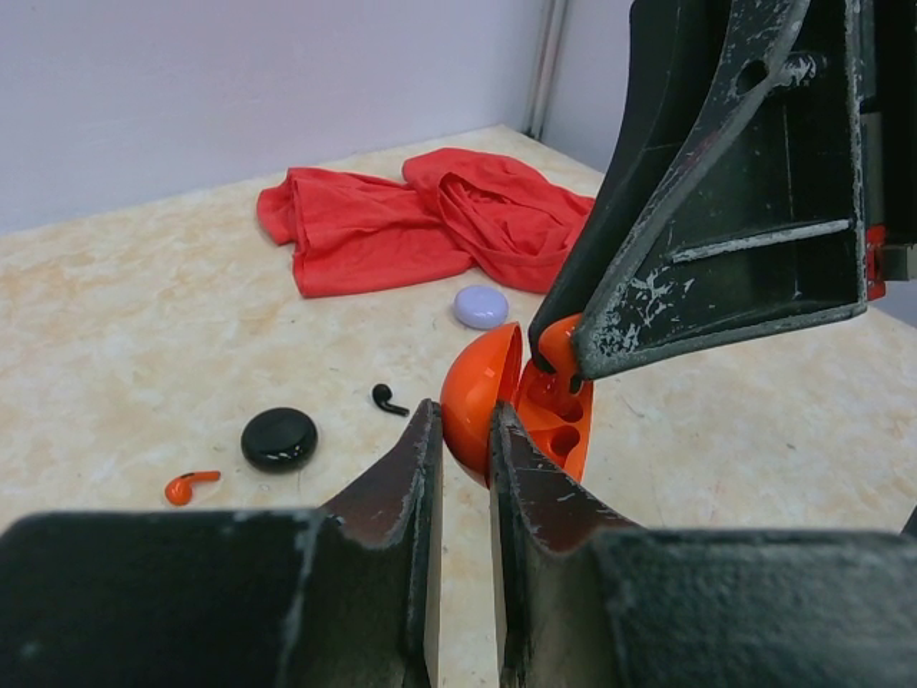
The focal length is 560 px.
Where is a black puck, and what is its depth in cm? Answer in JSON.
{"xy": [281, 436], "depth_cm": 36.7}
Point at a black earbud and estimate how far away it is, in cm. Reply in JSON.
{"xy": [380, 393], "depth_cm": 41.7}
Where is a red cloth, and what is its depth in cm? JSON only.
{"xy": [466, 208], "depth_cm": 58.7}
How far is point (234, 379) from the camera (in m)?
0.425
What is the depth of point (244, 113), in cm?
62.8
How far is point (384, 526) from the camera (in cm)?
7.3
